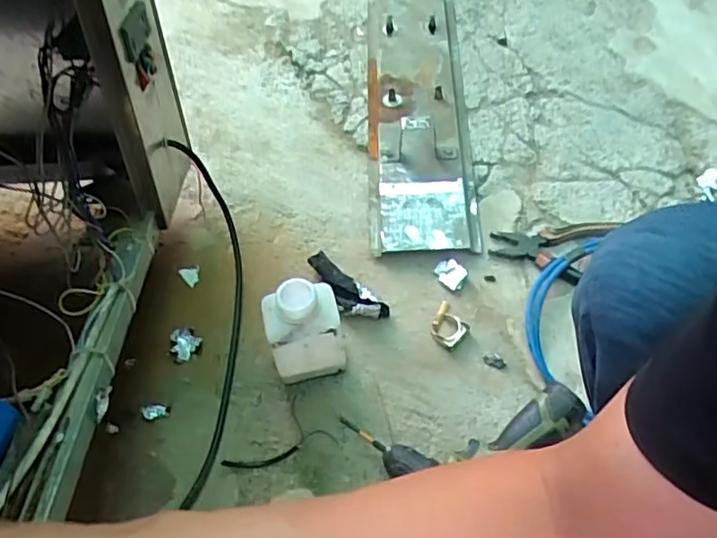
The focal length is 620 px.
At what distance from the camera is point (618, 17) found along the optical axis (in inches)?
39.64

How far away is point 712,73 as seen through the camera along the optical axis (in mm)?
943

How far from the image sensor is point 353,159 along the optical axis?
916 mm

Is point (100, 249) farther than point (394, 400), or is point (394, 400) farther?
point (394, 400)

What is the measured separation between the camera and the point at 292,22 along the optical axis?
1068 millimetres

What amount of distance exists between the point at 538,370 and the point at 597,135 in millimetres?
379

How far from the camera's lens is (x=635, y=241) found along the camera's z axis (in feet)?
1.13

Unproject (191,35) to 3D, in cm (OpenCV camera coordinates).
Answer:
(-28.5, -39.8, 105.7)

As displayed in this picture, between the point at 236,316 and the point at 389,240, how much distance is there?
21.9 centimetres

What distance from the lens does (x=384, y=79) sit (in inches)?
37.52

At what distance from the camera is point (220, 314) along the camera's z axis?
2.573 feet

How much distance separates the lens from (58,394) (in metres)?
0.52

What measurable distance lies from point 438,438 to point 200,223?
426 mm

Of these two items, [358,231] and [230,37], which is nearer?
[358,231]

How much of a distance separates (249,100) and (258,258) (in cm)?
28.8

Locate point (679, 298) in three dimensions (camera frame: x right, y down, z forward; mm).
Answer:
(163, 15, 314)

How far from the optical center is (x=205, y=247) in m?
0.84

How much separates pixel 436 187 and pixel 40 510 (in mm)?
600

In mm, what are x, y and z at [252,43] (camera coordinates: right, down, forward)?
(-178, -378, 1040)

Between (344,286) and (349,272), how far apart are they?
0.03 metres

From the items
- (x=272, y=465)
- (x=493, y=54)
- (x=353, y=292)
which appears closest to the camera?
(x=272, y=465)

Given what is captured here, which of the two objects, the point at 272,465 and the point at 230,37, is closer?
the point at 272,465

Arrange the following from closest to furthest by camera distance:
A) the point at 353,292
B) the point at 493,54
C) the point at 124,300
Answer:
the point at 124,300 < the point at 353,292 < the point at 493,54
